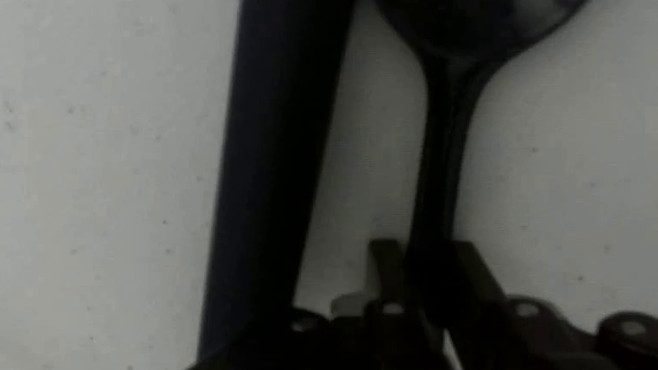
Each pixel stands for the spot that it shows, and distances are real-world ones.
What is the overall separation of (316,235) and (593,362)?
7.8 cm

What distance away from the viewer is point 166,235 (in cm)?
16.0

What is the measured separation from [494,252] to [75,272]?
11.0 centimetres

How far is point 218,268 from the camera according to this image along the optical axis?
0.474 ft

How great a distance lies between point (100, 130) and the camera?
0.491ft

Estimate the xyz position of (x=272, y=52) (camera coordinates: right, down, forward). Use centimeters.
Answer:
(-1.1, -2.6, 12.7)

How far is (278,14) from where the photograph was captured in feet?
0.410

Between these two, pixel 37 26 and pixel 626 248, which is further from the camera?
pixel 626 248

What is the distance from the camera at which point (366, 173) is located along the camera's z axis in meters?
0.158

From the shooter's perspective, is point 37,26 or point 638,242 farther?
point 638,242

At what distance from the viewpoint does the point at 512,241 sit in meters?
0.168

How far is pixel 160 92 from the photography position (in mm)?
148

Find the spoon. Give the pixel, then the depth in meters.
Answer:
(448, 105), 0.150 meters

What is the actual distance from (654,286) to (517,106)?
68 millimetres

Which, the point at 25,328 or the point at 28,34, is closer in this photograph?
the point at 28,34

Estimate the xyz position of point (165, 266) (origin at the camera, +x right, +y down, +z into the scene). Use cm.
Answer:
(-4.3, 2.1, 16.3)

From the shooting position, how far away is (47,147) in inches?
5.91
